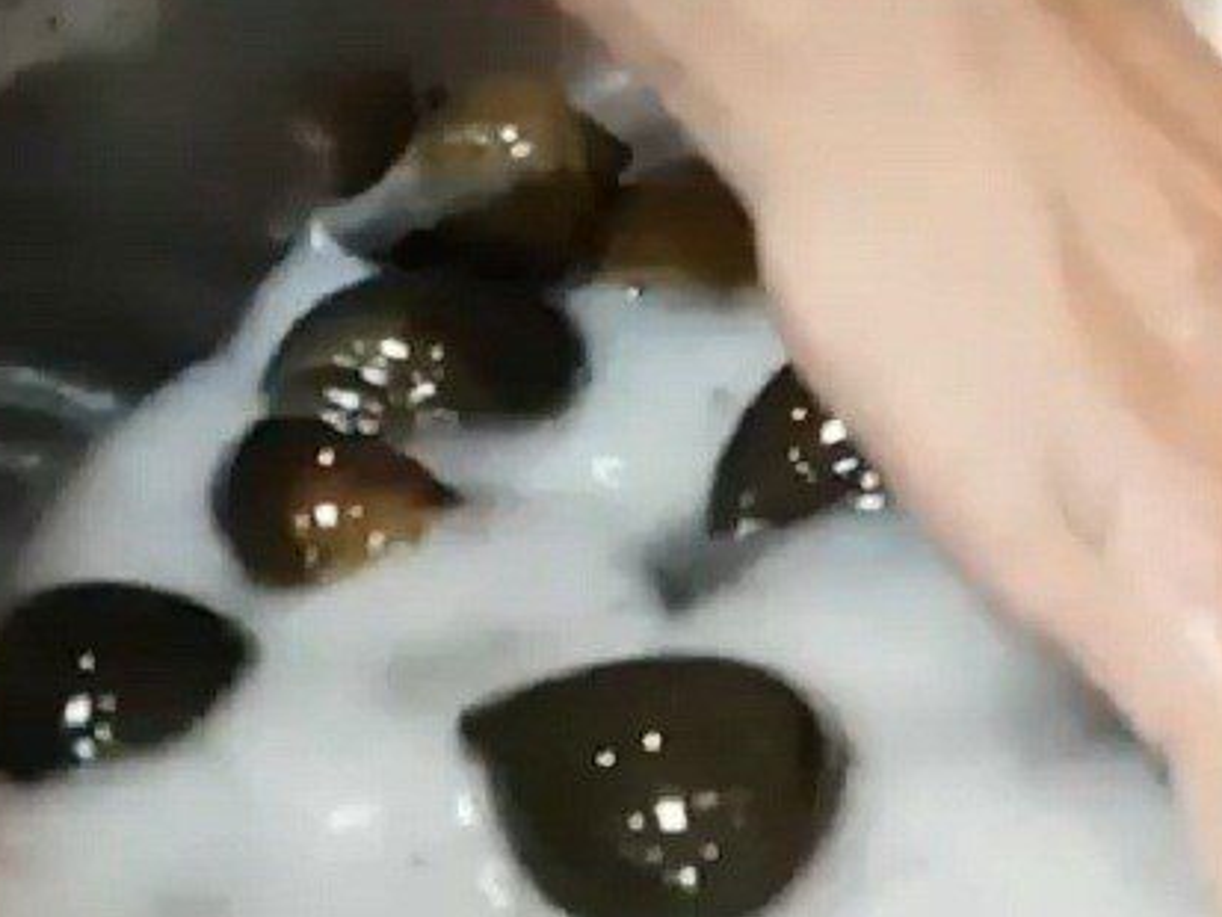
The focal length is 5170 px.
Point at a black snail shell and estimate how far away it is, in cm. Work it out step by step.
Position in the image: (658, 791)
Edge pixels: (486, 779), (832, 803)
Size in pixels = sqrt((832 - 486)^2 + (803 - 779)^2) = 347 px
True size: about 3.8 cm
Distance = focal length * true size / size in pixels = 5170 * 3.8 / 347 = 56.6 cm
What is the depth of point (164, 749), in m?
0.600
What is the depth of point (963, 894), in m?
0.584
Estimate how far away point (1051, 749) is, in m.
0.604
